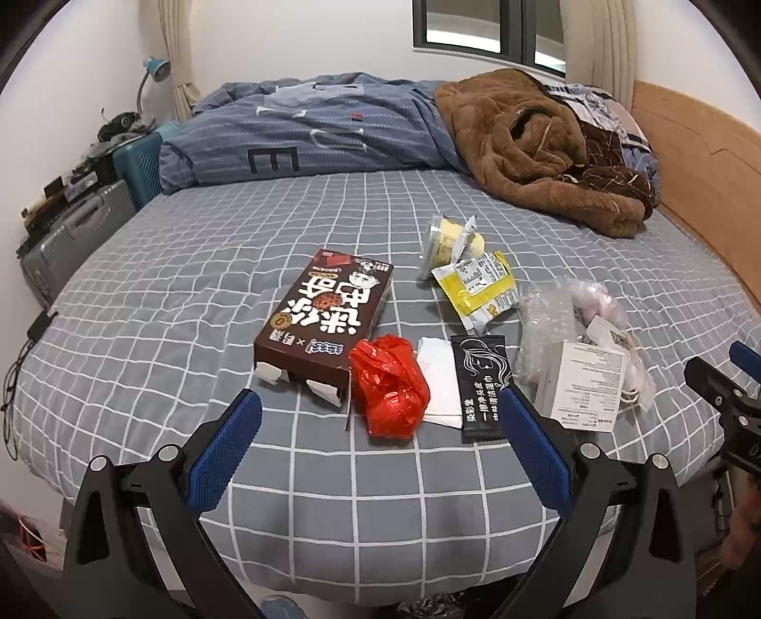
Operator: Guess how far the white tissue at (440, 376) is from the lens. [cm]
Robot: 26.0 centimeters.
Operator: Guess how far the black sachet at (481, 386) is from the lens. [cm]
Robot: 24.7 centimeters.
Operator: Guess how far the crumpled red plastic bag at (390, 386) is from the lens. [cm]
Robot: 20.0 centimeters.
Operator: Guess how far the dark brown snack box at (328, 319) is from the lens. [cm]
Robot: 25.9 centimeters.
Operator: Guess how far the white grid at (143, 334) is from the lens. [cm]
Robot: 29.6 centimeters.
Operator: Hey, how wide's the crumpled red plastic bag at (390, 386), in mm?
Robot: 54 millimeters.
